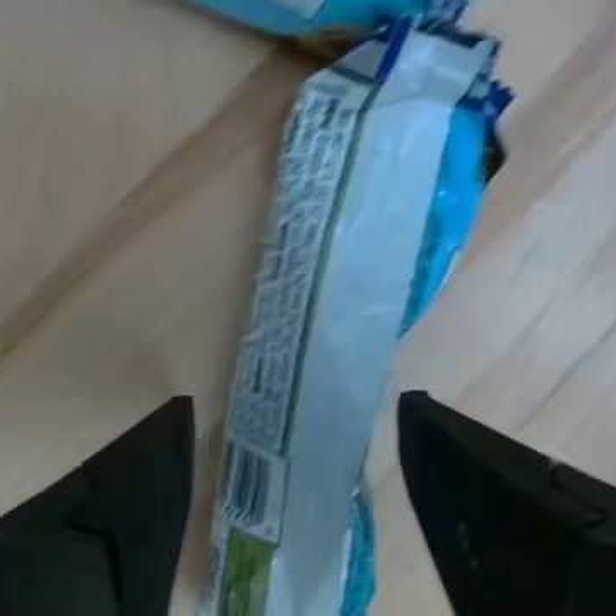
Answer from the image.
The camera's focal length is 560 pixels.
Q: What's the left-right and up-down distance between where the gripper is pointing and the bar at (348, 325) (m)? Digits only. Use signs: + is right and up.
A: [+0.008, +0.021]
